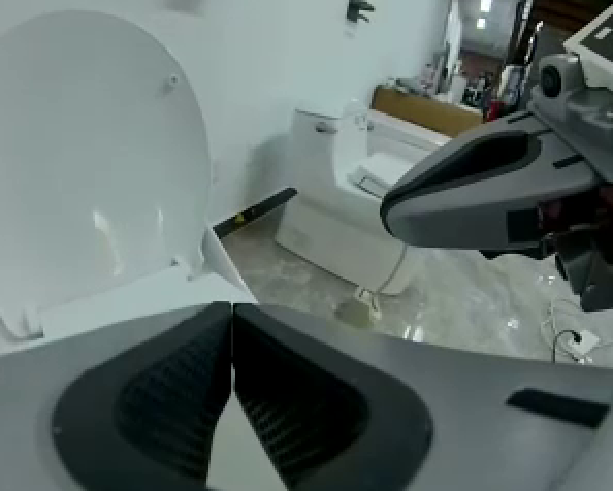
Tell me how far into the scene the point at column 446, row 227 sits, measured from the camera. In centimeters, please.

14.1 cm

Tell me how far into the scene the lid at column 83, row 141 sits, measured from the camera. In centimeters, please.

31.9 cm

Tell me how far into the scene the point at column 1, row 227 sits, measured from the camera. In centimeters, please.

26.9 cm

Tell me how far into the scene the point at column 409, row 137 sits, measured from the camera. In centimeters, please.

175.6 cm

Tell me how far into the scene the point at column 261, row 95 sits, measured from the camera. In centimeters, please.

109.4 cm

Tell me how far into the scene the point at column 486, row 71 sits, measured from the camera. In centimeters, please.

546.5 cm

